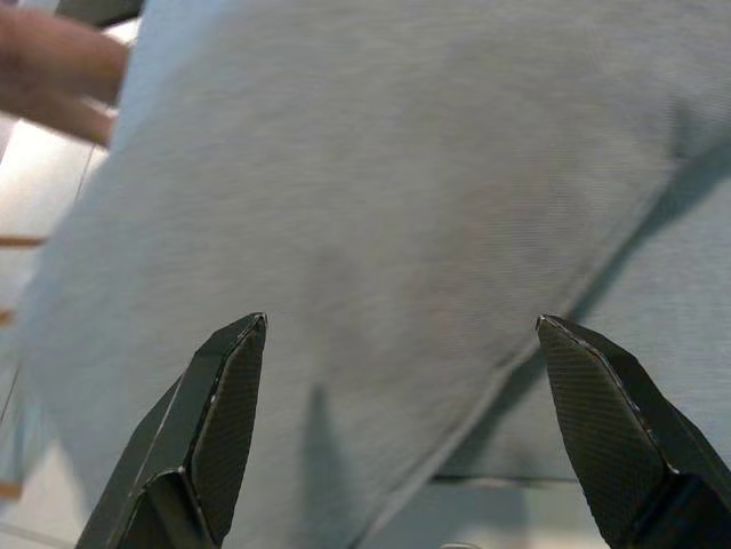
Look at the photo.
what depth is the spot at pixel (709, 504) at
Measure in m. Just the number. 0.065
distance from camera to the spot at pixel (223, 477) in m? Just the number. 0.079
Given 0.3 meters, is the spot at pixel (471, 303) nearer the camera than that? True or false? true
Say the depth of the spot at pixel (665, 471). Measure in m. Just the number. 0.069
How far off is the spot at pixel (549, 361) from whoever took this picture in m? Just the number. 0.110
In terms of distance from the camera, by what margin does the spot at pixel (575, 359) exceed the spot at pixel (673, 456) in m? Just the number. 0.027
